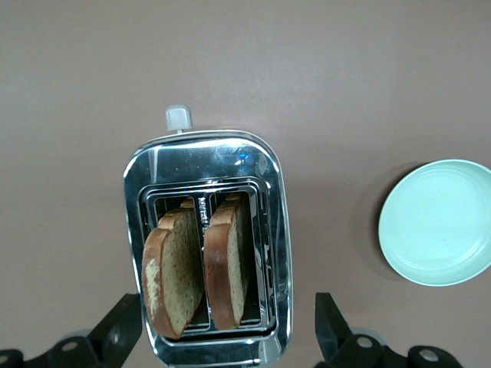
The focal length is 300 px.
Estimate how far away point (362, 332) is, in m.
0.502
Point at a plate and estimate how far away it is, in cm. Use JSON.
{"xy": [435, 215], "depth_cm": 45.6}
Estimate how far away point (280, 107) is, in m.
0.435
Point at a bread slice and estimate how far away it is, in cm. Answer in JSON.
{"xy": [173, 283], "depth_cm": 25.8}
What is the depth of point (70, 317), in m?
0.502
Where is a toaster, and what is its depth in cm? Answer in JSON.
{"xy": [205, 165], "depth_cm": 26.6}
